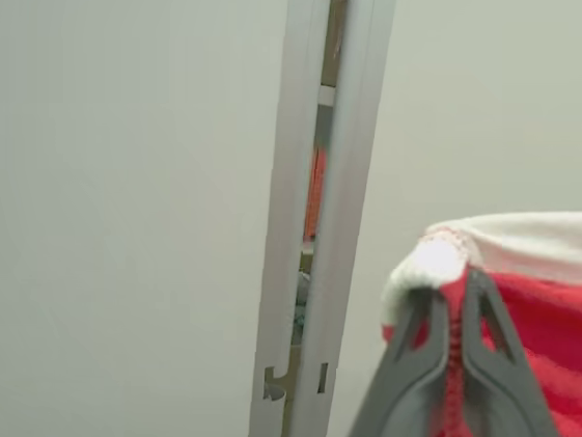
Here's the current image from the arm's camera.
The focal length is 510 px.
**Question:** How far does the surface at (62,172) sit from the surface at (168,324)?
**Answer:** Approximately 0.143 m.

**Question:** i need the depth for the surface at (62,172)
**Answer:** Approximately 0.419 m.

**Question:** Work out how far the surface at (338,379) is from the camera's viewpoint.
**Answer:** Approximately 0.531 m.

